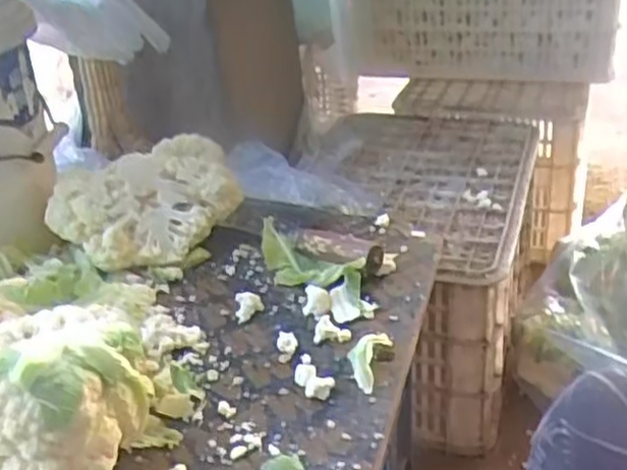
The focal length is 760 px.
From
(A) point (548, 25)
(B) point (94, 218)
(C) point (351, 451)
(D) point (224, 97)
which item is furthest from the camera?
(A) point (548, 25)

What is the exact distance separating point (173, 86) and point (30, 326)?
0.461m

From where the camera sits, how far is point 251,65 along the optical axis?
1.027 metres

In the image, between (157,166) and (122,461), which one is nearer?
(122,461)

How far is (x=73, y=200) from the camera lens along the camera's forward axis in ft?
2.253

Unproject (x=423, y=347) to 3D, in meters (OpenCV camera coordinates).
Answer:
(0.134, 0.137, 0.912)

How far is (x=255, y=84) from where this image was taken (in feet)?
3.416

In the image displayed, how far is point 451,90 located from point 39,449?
1.030 metres

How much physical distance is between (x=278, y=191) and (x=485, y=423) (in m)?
0.434

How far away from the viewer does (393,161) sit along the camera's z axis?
1.083m

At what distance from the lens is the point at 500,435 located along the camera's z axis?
101.0 centimetres

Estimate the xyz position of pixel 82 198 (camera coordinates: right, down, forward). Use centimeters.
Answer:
(-20.4, -3.2, 68.1)

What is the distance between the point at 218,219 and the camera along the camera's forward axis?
29.68 inches

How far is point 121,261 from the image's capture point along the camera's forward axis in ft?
2.288

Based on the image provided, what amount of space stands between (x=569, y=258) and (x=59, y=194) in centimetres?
72.1

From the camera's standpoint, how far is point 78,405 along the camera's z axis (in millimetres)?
440

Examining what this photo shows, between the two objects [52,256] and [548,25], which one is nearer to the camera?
[52,256]

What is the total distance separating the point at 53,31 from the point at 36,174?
0.460 ft

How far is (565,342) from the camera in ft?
3.062

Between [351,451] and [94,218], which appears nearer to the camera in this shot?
[351,451]

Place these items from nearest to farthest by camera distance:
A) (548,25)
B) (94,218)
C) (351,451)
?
(351,451) → (94,218) → (548,25)

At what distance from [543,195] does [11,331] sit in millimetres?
983

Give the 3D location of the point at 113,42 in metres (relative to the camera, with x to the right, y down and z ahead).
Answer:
(-0.179, -0.173, 0.689)
